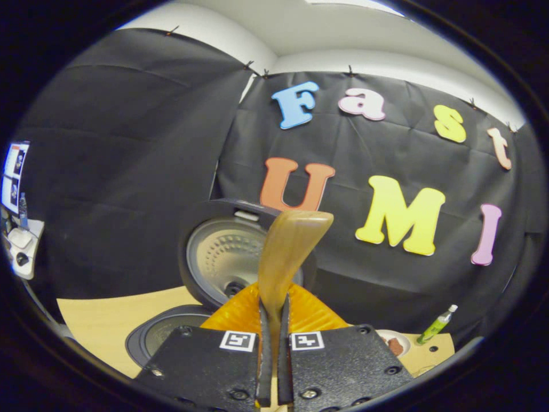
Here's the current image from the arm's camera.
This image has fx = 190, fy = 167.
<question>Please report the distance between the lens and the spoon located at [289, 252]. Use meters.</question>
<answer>0.092 m</answer>
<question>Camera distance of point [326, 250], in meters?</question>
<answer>0.677 m</answer>
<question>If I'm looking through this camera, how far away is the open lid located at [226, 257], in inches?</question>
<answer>9.4 in</answer>
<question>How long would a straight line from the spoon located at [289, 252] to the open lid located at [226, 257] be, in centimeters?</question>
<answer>17.3 cm</answer>
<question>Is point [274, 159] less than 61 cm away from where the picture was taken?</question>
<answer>no</answer>
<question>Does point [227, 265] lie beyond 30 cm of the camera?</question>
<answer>no</answer>
